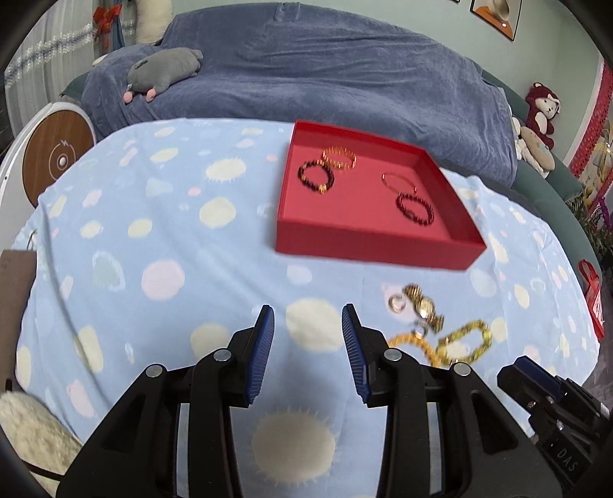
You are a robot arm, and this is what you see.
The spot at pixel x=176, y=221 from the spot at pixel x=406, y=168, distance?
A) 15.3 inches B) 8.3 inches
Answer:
A
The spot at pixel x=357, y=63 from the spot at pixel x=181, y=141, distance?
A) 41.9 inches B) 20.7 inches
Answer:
A
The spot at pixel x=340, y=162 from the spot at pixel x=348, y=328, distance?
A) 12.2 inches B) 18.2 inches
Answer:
A
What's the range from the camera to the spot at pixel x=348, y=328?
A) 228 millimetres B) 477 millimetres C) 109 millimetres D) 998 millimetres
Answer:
C
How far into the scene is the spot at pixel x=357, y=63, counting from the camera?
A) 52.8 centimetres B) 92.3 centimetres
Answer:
B
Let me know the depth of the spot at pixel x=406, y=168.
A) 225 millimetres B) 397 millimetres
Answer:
B
